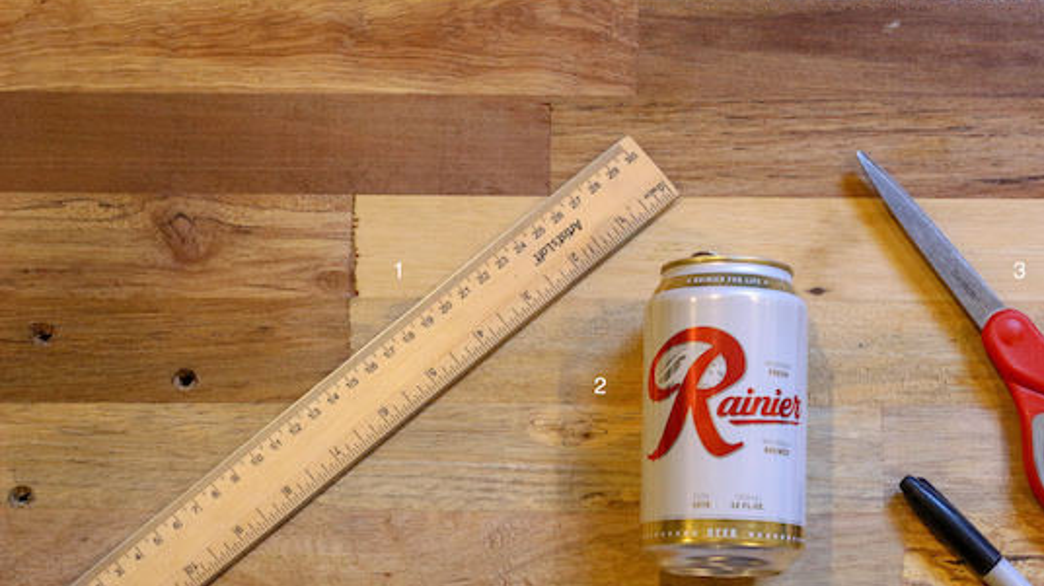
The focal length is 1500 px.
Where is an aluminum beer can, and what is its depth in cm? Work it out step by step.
Pixel: (723, 419)
Edges: (723, 575), (727, 256)
Size in pixels = √((727 − 723)² + (575 − 256)²) = 319 px
Real size ≈ 12.2 cm
Distance from the camera = focal length × real size ÷ size in pixels = 1500 × 12.2 ÷ 319 = 57.4 cm
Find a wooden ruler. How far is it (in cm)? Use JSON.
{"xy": [359, 402], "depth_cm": 61.8}
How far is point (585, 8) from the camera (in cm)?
64.4
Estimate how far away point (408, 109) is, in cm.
63.8
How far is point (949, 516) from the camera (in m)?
0.601
